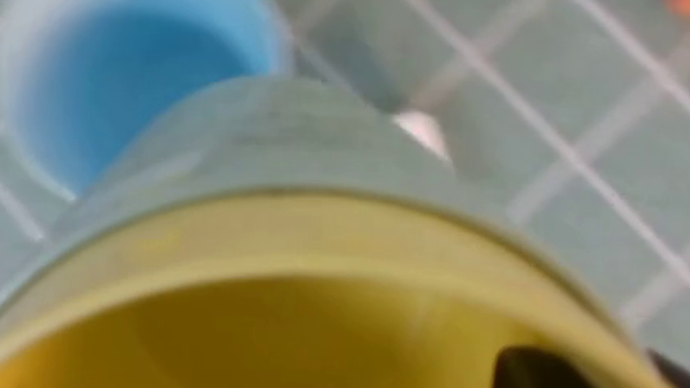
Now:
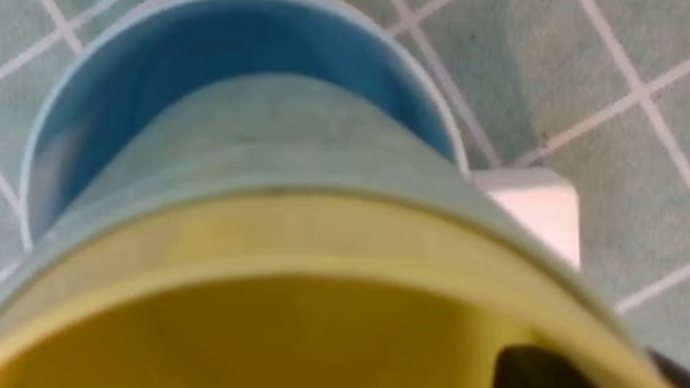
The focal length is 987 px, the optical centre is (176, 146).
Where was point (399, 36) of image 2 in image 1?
[284, 46]
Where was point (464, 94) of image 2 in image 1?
[340, 79]
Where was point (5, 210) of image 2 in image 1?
[10, 231]
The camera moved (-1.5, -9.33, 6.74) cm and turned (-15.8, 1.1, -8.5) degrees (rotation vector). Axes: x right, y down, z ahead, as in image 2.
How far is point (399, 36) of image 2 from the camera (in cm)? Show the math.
In image 1: (284, 46)
Lens distortion: small
Corrected for the turn = (284, 46) rotated by (15.8, -1.1, 8.5) degrees = (307, -225)
Disparity in y = -225 - 36 = -261 px
Pixels from centre = -225 - 146 = -371 px
Depth = (focal length * move down - pixels from centre * move ahead) / disparity = (987 * (-9.33) - (-371) * 6.74) / (-261) = (-9208.71 - (-2500.54)) / (-261) = -6708.17 / (-261) = 25.7 cm
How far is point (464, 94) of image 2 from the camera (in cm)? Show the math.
In image 1: (340, 79)
Lens distortion: small
Corrected for the turn = (340, 79) rotated by (15.8, -1.1, 8.5) degrees = (359, -180)
Disparity in y = -180 - 94 = -274 px
Pixels from centre = -180 - 146 = -326 px
Depth = (focal length * move down - pixels from centre * move ahead) / disparity = (987 * (-9.33) - (-326) * 6.74) / (-274) = (-9208.71 - (-2197.24)) / (-274) = -7011.47 / (-274) = 25.6 cm
